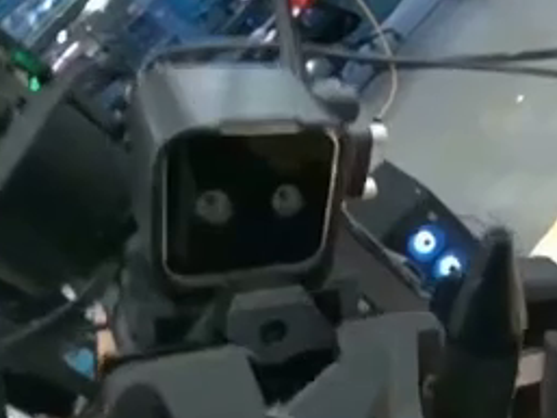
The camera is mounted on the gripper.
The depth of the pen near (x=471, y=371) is 90 millimeters.
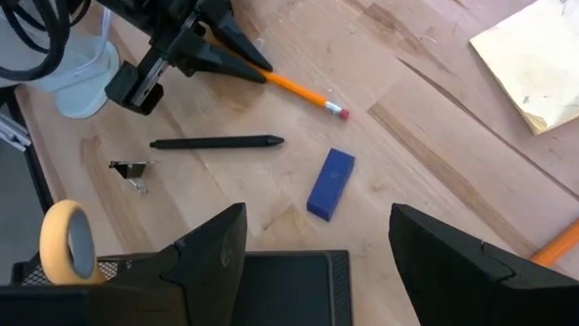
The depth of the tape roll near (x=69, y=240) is 146 millimeters.
